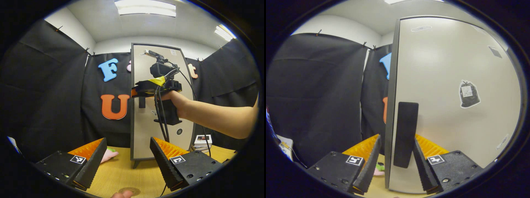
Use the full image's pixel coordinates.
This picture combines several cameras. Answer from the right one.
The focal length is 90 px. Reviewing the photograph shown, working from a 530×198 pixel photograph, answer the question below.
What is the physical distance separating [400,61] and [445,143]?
193 mm

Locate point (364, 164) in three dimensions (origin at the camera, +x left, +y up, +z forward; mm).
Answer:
(30, -67, 55)

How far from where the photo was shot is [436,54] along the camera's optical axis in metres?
0.14

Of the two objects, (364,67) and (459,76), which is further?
(364,67)

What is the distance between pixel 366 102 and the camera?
950 millimetres

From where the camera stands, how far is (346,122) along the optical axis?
78.4cm

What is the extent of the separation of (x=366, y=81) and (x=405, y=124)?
1001 mm

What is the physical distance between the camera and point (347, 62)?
77.2 cm

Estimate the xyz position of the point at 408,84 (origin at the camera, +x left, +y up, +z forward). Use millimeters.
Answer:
(-18, 30, 154)

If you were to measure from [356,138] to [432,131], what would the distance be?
102.5 cm

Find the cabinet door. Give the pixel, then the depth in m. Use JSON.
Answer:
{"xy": [451, 54], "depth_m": 0.125}

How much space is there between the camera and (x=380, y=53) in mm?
1013

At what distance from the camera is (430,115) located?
13.5 cm

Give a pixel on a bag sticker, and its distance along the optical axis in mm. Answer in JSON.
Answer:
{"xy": [468, 93], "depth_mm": 111}

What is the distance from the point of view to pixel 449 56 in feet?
0.41

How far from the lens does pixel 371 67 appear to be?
3.325 ft

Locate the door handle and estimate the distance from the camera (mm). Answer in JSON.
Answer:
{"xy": [405, 134], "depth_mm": 116}

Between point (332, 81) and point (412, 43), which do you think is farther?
point (332, 81)

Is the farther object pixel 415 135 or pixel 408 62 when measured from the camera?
pixel 408 62

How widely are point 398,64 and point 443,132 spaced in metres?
0.16
